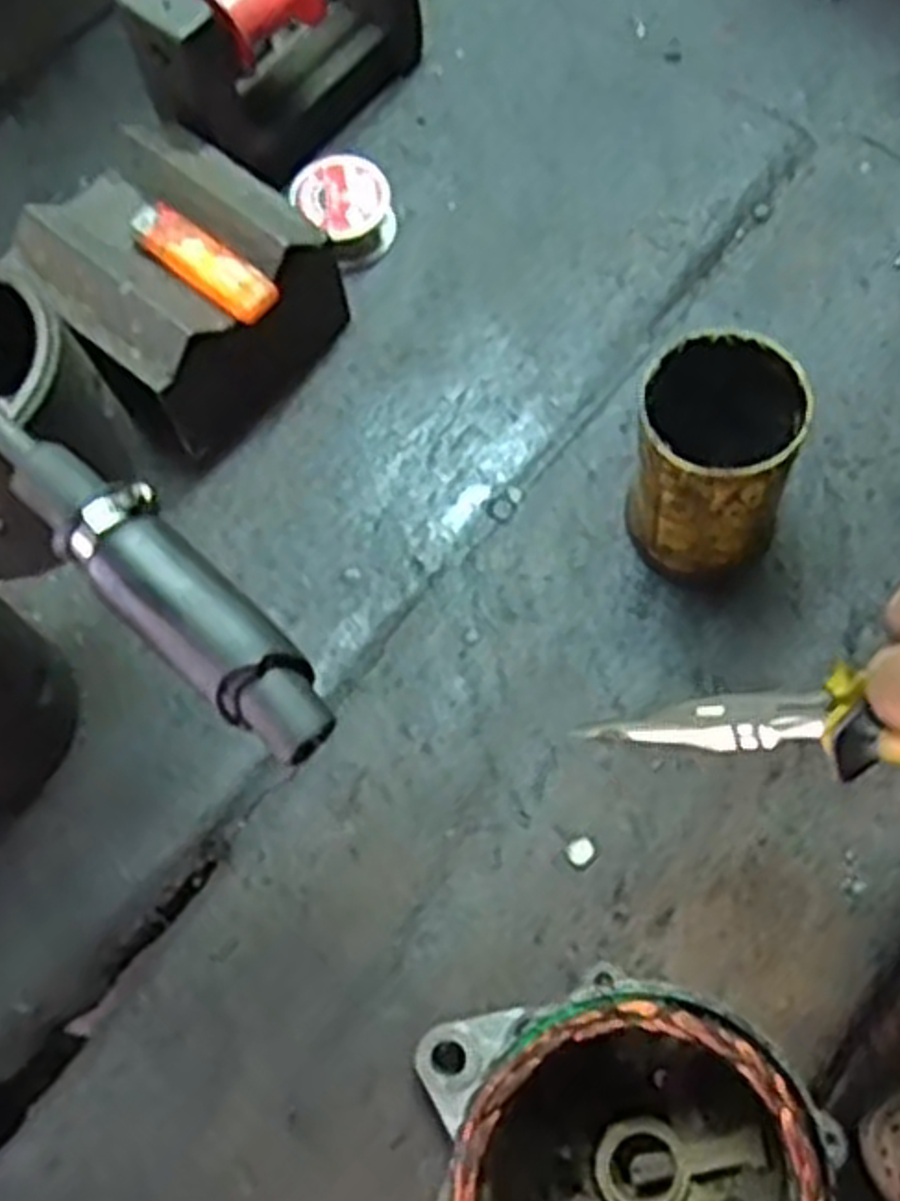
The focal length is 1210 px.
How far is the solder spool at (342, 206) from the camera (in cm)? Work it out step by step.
Opposite edges: (315, 159), (387, 252)
Real size ≈ 6.7 cm
Apparent size = √((387 − 315)² + (252 − 159)²) = 118 px
Depth = focal length × real size / apparent size = 1210 × 6.7 / 118 = 68.7 cm
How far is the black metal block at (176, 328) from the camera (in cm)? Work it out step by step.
Opposite edges: (121, 130), (313, 370)
Real size ≈ 16.0 cm
Apparent size = √((313 − 121)² + (370 − 130)²) = 307 px
Depth = focal length × real size / apparent size = 1210 × 16.0 / 307 = 63.1 cm
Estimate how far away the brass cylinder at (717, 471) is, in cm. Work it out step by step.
Opposite edges: (714, 331), (714, 580)
Real size ≈ 11.8 cm
Apparent size = 580 − 331 = 249 px
Depth = focal length × real size / apparent size = 1210 × 11.8 / 249 = 57.3 cm
